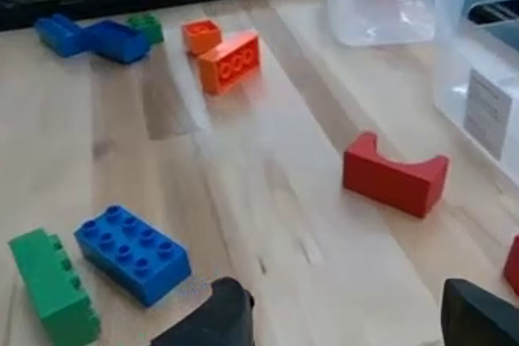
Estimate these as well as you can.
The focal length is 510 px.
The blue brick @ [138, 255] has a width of 3.4 centimeters.
